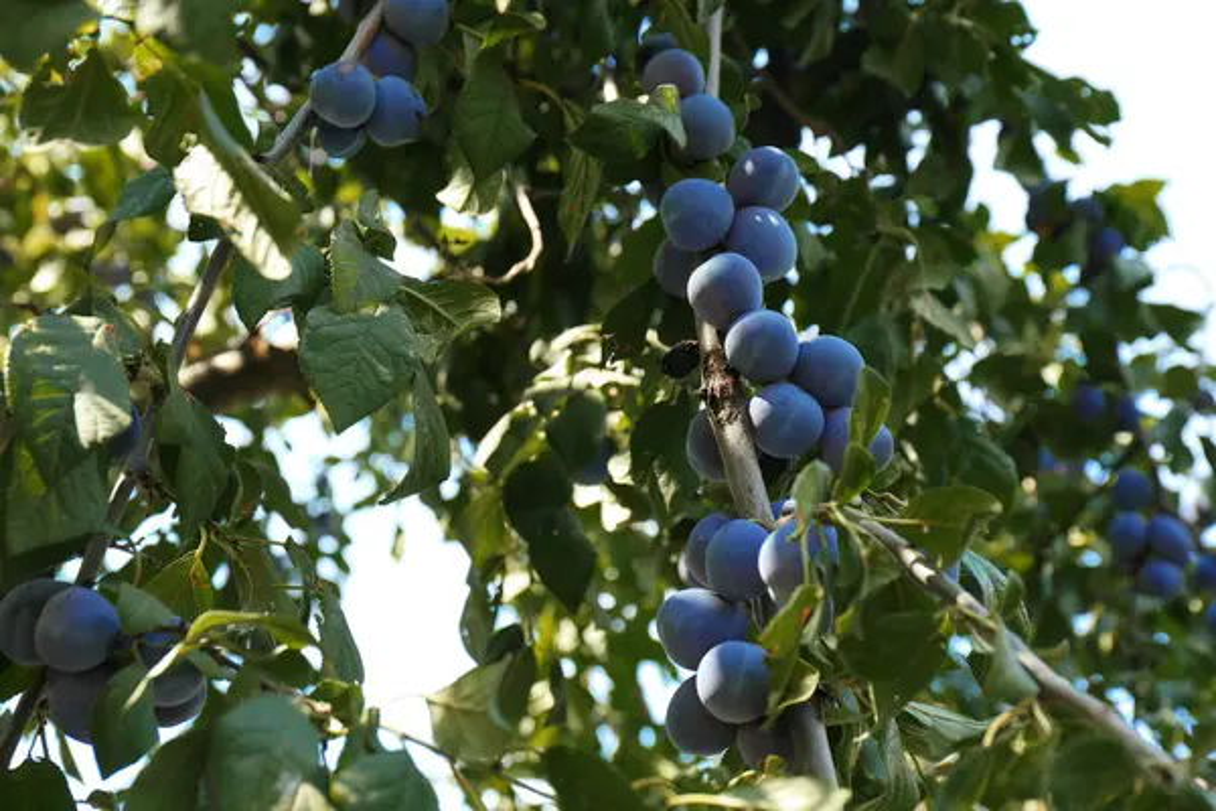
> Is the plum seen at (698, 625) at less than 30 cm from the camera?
Nope
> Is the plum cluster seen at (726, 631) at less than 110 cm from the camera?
Yep
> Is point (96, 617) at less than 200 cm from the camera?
Yep
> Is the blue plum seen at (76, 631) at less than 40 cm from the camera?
Nope
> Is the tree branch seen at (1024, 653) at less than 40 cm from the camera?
Nope
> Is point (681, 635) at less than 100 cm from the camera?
Yep
